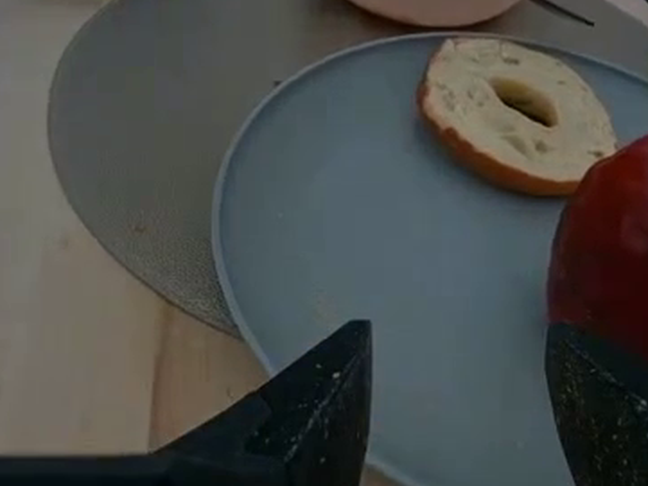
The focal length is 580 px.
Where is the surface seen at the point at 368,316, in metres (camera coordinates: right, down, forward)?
(0.018, 0.027, 0.217)

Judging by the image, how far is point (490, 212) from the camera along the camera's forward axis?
25.4cm

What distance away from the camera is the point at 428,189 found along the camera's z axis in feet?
0.861

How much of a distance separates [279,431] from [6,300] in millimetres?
194

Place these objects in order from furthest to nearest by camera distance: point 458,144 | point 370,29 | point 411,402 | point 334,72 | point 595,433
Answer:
point 370,29, point 334,72, point 458,144, point 411,402, point 595,433

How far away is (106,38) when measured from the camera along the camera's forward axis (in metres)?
0.340

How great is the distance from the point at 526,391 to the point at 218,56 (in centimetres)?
24.3

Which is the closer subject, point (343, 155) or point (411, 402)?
point (411, 402)

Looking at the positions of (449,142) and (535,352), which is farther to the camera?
(449,142)

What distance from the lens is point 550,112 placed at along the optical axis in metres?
0.281

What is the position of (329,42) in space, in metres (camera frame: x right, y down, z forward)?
(0.005, -0.118, 0.346)

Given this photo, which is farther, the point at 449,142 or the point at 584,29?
the point at 584,29

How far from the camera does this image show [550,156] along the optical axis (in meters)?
0.258

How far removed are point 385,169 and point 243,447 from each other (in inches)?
8.52

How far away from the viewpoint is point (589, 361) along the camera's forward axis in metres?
0.081

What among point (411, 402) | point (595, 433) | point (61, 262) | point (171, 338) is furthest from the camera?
point (61, 262)

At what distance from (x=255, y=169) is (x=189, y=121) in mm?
59

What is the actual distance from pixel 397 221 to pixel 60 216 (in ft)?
0.451

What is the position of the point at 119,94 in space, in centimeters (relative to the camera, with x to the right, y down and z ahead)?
(-9.9, -7.4, 30.8)

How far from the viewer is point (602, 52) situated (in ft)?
1.157

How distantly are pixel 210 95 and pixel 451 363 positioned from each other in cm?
18.8

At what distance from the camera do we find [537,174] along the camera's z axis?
0.819 ft

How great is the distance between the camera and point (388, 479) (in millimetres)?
183
